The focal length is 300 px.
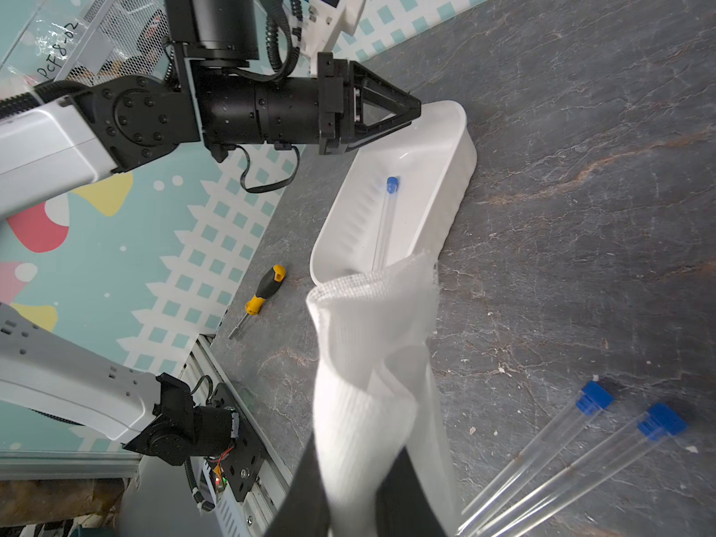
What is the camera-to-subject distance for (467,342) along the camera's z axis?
0.981ft

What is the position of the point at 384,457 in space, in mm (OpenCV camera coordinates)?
(6, 37, 64)

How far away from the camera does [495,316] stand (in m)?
0.29

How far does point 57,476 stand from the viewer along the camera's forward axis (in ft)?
1.94

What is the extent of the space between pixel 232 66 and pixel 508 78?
0.34m

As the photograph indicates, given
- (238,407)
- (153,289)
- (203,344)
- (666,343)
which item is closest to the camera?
(666,343)

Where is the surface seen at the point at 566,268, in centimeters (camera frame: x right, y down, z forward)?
(18.1, 0.0, 26.6)

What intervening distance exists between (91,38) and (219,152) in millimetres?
343

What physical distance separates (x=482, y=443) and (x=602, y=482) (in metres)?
0.08

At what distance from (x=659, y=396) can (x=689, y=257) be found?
0.10m

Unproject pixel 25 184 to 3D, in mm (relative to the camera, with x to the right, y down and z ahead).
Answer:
(-256, -60, 221)

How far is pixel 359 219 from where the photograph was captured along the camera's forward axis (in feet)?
1.46

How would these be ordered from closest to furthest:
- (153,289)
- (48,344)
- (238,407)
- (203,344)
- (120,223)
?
(48,344) < (238,407) < (120,223) < (153,289) < (203,344)

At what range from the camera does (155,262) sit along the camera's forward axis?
0.64 metres

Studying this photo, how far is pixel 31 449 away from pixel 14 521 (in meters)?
0.10

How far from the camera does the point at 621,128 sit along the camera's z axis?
278mm

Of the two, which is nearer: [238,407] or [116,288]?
[238,407]

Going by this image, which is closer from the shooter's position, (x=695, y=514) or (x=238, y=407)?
(x=695, y=514)

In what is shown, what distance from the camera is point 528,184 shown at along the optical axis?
317mm

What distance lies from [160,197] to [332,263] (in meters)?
0.46

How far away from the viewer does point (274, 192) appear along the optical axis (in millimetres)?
794

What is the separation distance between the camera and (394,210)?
433 millimetres

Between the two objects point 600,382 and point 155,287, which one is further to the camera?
point 155,287
